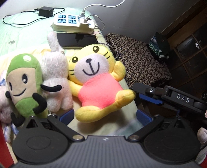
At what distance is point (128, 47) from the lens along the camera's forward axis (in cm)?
67.6

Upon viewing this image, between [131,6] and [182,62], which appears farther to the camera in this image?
[182,62]

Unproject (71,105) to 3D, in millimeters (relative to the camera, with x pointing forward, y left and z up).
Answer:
(196, 78, -42)

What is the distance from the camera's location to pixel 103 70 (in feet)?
0.66

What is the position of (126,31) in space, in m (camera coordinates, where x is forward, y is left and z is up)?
(0.741, -0.169, 0.477)

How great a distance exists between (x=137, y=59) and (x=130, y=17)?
13.74 inches

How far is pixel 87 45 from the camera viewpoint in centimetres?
30.6

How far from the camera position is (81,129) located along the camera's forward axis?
201mm

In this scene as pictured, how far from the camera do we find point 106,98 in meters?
0.19

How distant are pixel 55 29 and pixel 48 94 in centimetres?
26.1

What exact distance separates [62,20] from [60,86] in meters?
0.28

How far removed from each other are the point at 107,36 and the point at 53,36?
1.875 ft

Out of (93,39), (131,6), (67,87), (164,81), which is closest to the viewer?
(67,87)

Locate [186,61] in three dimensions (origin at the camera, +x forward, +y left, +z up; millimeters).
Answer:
(852, -971, 296)

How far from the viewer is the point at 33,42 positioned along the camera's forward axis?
21.5cm

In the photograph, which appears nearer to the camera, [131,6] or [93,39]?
[93,39]

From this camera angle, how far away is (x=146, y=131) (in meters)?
0.07

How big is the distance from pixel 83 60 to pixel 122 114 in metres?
0.18

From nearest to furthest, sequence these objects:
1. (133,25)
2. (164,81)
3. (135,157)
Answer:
(135,157) → (133,25) → (164,81)

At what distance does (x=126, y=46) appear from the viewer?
0.67 m

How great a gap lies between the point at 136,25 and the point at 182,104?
835 millimetres

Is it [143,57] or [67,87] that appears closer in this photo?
[67,87]

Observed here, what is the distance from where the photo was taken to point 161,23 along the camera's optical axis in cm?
73.2
